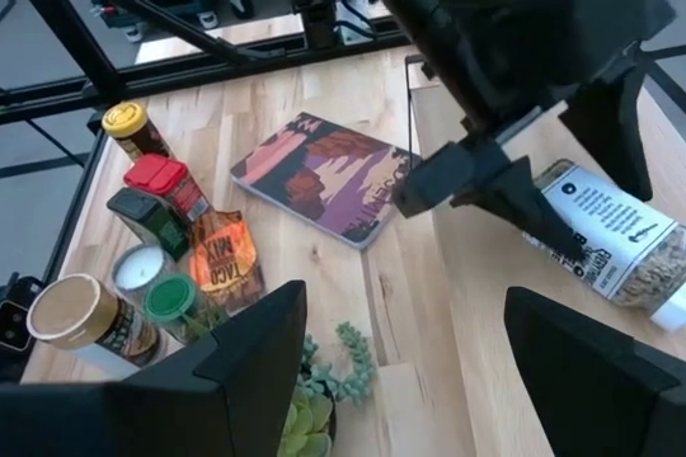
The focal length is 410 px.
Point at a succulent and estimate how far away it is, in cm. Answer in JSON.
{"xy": [305, 437], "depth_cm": 28.0}
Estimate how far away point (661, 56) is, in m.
1.746
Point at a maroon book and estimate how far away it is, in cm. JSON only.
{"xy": [327, 172], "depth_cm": 52.6}
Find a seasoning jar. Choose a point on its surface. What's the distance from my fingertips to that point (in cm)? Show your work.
Where the fingertips would meet: pixel (410, 300), depth ~ 10.9 cm
Seasoning jar: pixel (643, 267), depth ~ 21.2 cm
Forward = object depth - fingertip depth = 21.2 - 10.9 = 10.3 cm
Right of the fingertips ~ 13.2 cm
Down from the fingertips ~ 0.1 cm
Total distance = sqrt(forward**2 + right**2 + down**2) = sqrt(10.3**2 + 13.2**2 + 0.1**2) = 16.7 cm
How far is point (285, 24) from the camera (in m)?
0.751
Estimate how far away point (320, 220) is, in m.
0.483
